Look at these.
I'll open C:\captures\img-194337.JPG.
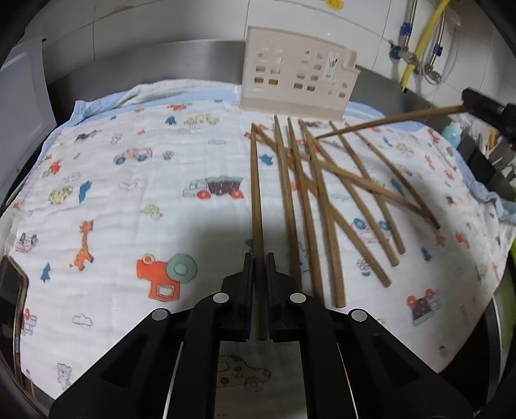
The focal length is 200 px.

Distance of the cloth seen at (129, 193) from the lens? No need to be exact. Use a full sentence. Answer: Looking through the camera, the cloth seen at (129, 193) is about 16 cm away.
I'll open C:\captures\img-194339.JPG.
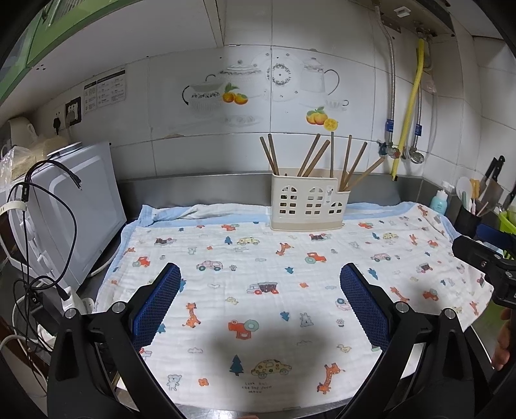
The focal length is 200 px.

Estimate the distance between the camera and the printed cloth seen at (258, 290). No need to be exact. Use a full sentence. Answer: The distance from the camera to the printed cloth seen at (258, 290) is 33 cm.
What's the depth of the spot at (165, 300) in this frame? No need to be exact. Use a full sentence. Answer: Looking through the camera, the spot at (165, 300) is about 8 cm away.
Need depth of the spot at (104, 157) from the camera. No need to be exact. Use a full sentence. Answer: The depth at the spot at (104, 157) is 37 cm.
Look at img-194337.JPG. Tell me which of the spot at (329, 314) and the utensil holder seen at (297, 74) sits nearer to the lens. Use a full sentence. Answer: Weighing the spot at (329, 314) against the utensil holder seen at (297, 74) for camera distance, the nearer is the spot at (329, 314).
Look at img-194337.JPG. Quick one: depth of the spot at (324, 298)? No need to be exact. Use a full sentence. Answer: The camera sees the spot at (324, 298) at a depth of 12 cm.
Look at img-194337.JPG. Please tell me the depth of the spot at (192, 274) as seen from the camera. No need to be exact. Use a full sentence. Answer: The camera sees the spot at (192, 274) at a depth of 12 cm.
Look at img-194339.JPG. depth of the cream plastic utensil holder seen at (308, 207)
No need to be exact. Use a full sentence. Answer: The distance from the camera to the cream plastic utensil holder seen at (308, 207) comes out to 46 cm.
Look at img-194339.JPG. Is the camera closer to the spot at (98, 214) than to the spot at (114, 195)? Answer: Yes
